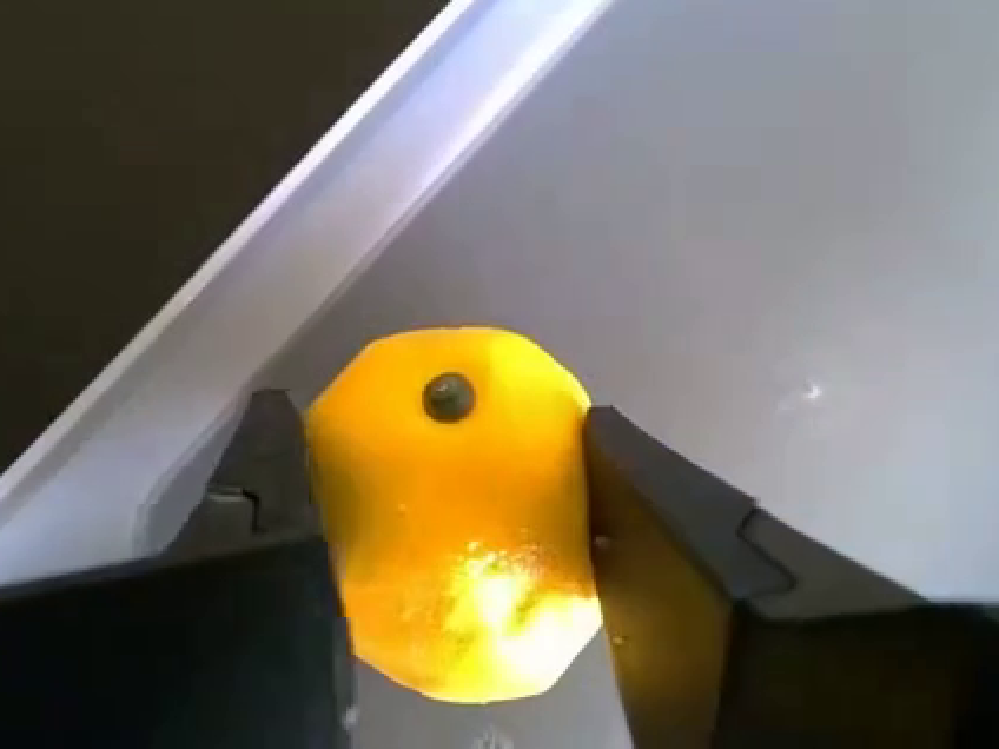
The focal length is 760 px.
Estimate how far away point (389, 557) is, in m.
0.093
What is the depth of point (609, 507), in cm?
8.6
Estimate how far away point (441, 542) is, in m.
0.091
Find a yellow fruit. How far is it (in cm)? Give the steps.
Position in the image: (446, 422)
Edge pixels: (443, 331), (463, 700)
Apparent size = √((463 − 443)² + (700 − 331)²) = 370 px
True size ≈ 4.9 cm
Depth = focal length × true size ÷ apparent size = 760 × 4.9 ÷ 370 = 10.1 cm
